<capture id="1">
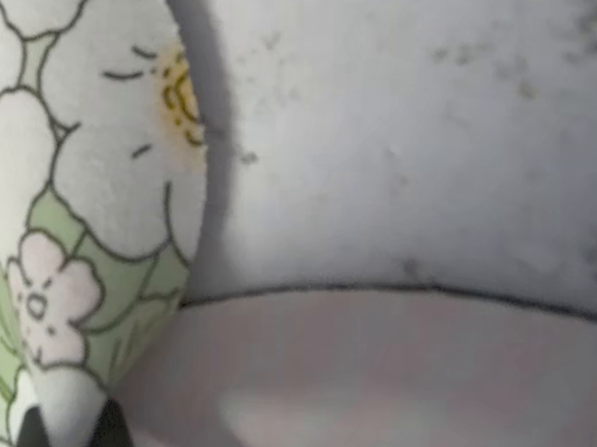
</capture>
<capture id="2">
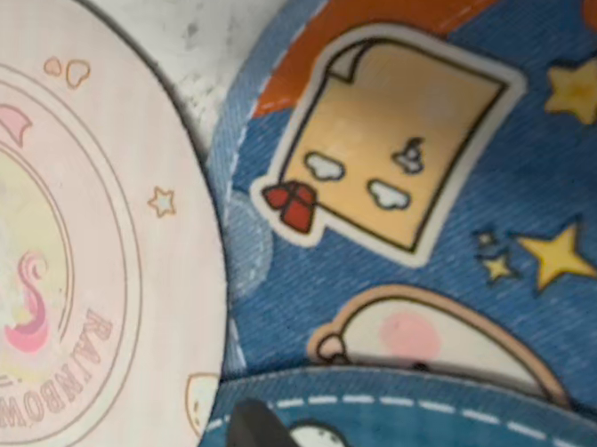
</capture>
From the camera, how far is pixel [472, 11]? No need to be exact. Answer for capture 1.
Measured from the camera, pixel [472, 11] is 8 centimetres away.

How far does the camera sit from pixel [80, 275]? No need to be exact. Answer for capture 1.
Looking through the camera, pixel [80, 275] is about 9 centimetres away.

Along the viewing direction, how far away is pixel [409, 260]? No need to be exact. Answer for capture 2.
The depth of pixel [409, 260] is 17 centimetres.

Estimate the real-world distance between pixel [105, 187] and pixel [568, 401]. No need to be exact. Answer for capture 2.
The distance separating pixel [105, 187] and pixel [568, 401] is roughly 12 centimetres.

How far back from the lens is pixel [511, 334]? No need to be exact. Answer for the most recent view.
The camera is separated from pixel [511, 334] by 17 centimetres.

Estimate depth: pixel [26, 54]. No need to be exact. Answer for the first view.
Pixel [26, 54] sits 8 centimetres from the camera.

